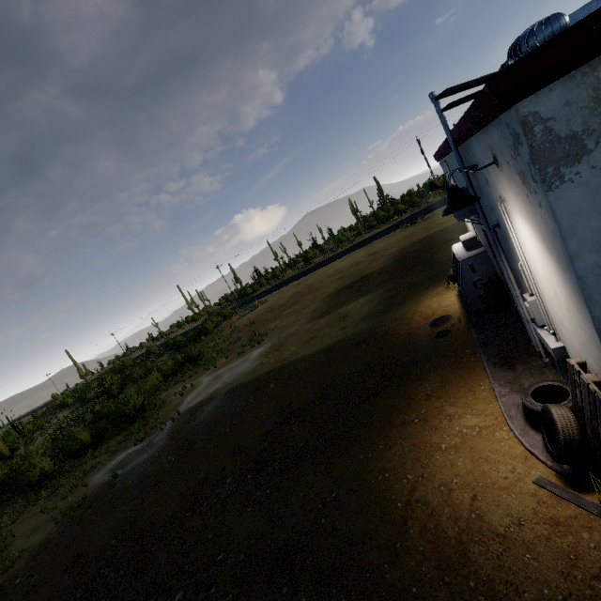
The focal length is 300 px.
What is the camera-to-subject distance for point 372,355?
9.41 meters

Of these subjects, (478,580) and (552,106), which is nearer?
(552,106)

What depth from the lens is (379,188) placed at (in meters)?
66.5

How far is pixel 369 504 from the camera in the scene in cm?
468

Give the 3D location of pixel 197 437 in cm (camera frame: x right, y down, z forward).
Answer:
(-380, 504, 1109)

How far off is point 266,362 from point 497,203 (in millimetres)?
12416

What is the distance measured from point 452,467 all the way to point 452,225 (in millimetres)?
19969

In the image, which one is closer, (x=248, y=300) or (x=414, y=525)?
(x=414, y=525)

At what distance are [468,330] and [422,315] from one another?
93.3 inches

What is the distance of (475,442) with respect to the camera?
183 inches

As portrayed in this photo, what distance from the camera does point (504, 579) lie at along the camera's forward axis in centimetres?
304

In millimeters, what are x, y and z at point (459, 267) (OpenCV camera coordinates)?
(4242, -888, 8008)

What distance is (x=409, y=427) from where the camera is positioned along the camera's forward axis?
5.69m

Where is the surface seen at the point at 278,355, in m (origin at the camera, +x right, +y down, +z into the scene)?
(-1.10, 2.75, 15.02)

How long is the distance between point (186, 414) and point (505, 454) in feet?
44.6

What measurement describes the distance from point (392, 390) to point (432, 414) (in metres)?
1.50

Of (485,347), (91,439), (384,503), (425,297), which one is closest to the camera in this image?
(384,503)

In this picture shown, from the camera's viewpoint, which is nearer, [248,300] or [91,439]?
[91,439]

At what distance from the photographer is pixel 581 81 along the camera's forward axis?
2.15m

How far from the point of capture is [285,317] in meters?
22.7

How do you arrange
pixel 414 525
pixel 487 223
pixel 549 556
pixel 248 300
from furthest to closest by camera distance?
pixel 248 300 → pixel 487 223 → pixel 414 525 → pixel 549 556

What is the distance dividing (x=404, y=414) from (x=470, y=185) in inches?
175

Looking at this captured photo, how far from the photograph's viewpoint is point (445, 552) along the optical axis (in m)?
3.55
